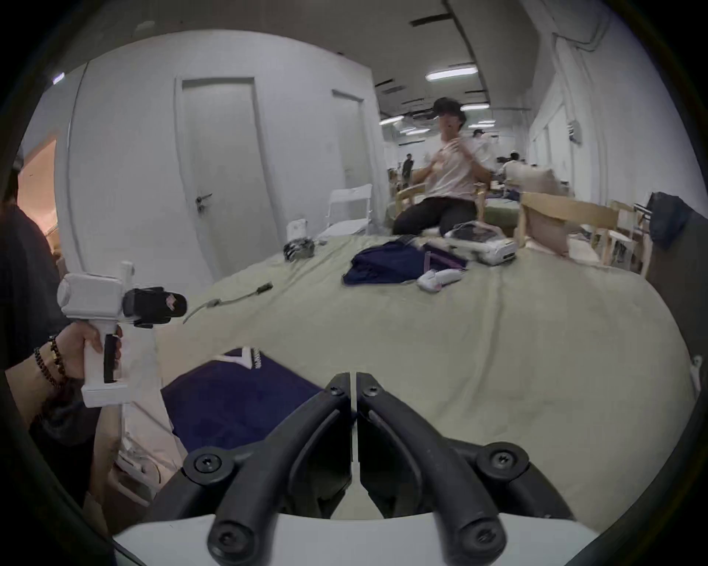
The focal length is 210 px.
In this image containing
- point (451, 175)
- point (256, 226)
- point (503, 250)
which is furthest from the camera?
point (256, 226)

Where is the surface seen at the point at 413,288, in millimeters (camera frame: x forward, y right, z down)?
(575, 169, 13)

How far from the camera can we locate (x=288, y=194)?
213.4 centimetres

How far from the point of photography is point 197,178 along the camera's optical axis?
4.462ft

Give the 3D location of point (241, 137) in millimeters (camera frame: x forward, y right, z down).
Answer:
(1560, -1121, -1459)

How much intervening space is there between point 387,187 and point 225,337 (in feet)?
12.578

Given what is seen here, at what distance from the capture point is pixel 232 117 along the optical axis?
140.0cm

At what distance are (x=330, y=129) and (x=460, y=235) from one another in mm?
2562

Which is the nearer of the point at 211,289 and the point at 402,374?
the point at 402,374

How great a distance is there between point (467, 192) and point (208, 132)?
2.218 meters

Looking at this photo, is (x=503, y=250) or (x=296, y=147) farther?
(x=296, y=147)

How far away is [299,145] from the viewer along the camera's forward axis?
6.743ft

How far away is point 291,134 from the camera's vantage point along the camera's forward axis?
194.1 centimetres

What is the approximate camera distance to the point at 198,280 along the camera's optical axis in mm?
1583

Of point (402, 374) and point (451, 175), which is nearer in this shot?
point (402, 374)

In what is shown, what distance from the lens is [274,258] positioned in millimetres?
1101

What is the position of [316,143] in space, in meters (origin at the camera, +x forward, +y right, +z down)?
(2.233, -0.464, -1.759)

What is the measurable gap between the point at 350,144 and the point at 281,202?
5.254ft

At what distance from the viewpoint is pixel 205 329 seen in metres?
0.552

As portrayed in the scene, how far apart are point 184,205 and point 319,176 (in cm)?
161.5

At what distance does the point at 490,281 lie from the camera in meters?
0.534

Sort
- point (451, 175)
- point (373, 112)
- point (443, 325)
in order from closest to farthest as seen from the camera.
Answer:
point (443, 325) < point (451, 175) < point (373, 112)

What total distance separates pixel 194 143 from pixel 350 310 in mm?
2055
